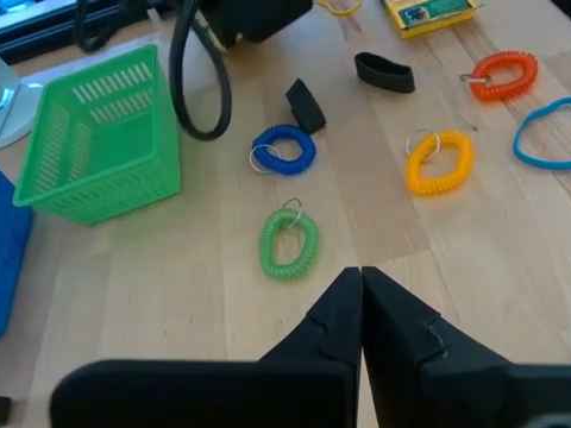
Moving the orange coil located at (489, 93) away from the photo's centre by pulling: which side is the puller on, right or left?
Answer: Right
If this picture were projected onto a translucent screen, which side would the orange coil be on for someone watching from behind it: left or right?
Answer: Left
